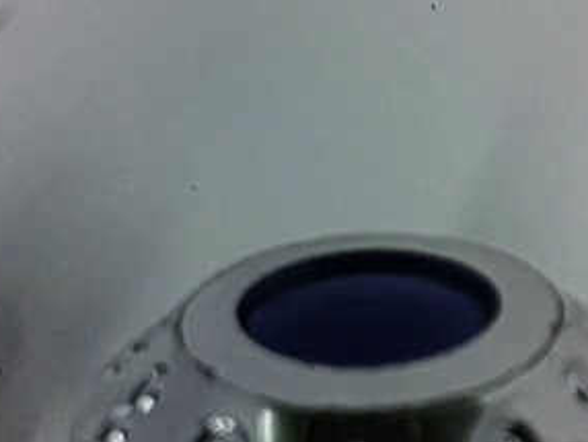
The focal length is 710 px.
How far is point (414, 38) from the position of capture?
0.420 m

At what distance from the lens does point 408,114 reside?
15.29 inches

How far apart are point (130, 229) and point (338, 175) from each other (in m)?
0.111

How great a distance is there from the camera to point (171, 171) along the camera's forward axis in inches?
14.94

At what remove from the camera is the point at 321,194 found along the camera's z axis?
0.364 m

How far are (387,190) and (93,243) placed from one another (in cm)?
15.5

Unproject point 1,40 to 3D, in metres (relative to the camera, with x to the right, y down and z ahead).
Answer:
(-0.202, -0.124, 0.451)

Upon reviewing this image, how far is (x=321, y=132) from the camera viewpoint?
1.265 feet

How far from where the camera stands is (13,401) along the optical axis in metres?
0.316

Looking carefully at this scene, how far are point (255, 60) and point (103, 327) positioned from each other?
7.20 inches

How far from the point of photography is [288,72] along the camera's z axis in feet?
1.348

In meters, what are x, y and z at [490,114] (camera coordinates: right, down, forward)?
(0.110, -0.061, 0.386)

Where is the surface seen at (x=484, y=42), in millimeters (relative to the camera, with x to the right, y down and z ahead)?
(115, -111, 416)

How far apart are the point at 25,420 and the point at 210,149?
17.2cm

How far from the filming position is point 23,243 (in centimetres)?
36.2

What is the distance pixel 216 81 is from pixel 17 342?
18.6 centimetres

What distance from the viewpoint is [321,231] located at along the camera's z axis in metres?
0.353
